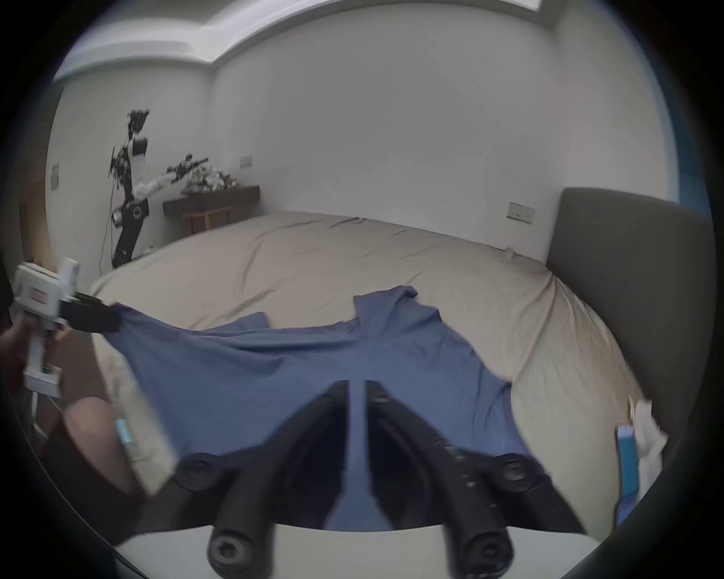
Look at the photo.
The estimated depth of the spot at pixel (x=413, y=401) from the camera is 27.3 centimetres.
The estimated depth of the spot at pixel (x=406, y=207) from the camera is 127.3 centimetres.
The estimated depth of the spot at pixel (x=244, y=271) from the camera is 60.2 centimetres.
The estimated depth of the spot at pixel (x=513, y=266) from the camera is 86.0 centimetres.
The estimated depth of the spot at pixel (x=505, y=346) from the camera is 37.9 centimetres.
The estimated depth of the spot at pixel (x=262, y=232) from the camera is 101.5 centimetres.
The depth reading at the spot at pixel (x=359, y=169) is 127.1 centimetres.
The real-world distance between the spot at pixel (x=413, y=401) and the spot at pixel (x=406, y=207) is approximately 123.0 centimetres.
